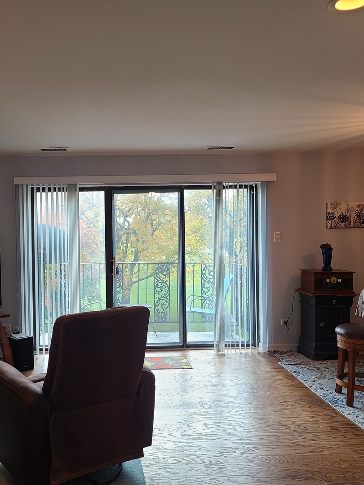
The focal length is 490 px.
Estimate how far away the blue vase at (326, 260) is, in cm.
573.3
